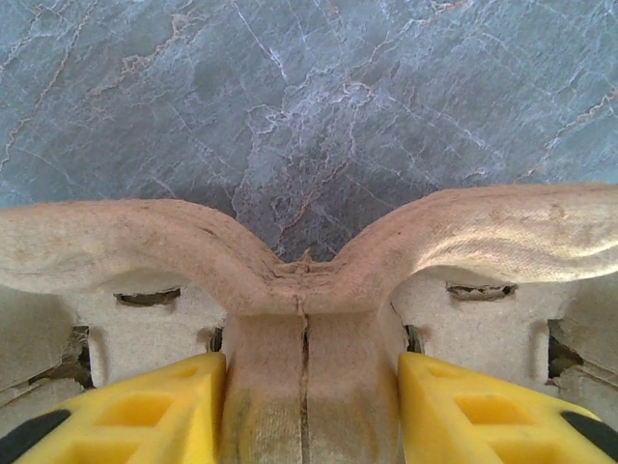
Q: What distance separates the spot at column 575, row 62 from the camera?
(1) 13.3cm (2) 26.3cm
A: 1
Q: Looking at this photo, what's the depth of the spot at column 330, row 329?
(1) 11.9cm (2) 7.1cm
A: 2
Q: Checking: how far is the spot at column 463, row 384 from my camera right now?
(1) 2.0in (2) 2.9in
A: 2
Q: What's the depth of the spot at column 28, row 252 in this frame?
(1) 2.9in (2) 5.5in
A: 1
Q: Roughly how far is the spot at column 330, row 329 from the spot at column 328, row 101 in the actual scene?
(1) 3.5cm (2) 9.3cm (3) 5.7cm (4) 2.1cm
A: 2
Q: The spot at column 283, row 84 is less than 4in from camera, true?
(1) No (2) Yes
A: 1
